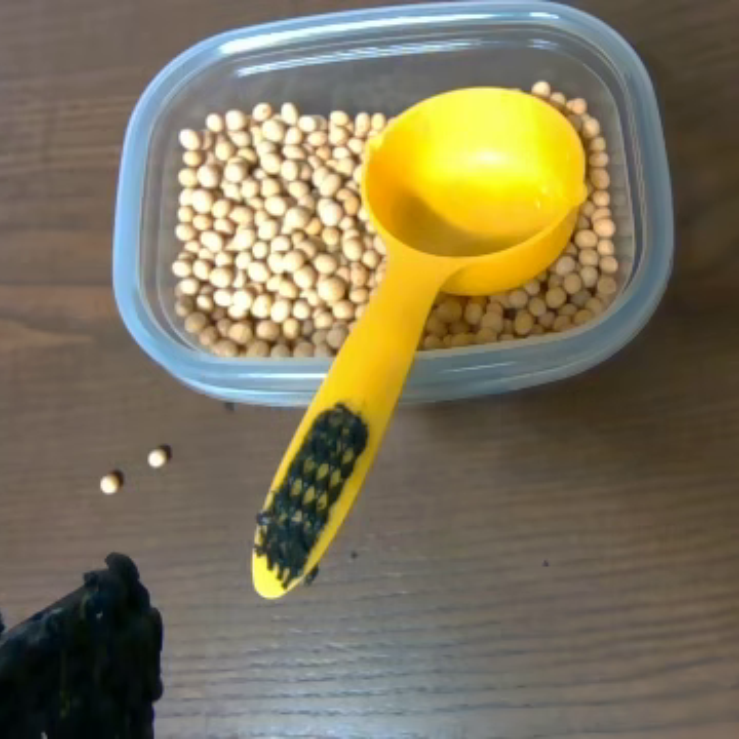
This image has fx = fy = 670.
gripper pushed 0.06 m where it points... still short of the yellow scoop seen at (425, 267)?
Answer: Yes.
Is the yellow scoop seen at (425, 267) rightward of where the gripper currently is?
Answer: No.
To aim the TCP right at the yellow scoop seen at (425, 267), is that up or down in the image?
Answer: Up.
